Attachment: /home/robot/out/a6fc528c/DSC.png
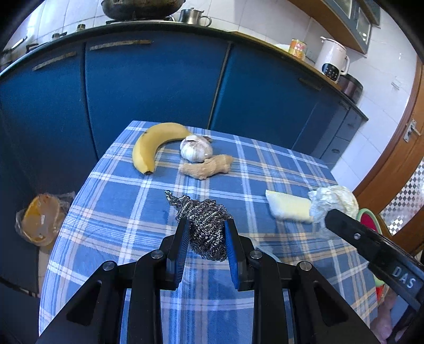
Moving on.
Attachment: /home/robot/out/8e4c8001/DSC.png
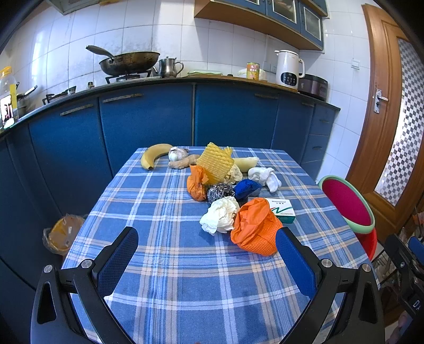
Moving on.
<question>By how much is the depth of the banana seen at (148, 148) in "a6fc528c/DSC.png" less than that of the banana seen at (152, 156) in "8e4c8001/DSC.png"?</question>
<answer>20.3 cm</answer>
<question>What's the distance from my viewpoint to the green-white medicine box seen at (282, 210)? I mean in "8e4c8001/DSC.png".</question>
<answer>27.7 cm</answer>
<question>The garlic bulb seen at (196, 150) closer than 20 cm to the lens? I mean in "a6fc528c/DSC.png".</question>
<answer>no</answer>
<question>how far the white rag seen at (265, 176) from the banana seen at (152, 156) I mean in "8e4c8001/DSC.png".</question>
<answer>30.8 cm</answer>
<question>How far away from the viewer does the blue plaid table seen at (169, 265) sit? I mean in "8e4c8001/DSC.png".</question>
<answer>20.3 cm</answer>
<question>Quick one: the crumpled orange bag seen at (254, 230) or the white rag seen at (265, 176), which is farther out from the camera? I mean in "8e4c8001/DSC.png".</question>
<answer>the white rag</answer>
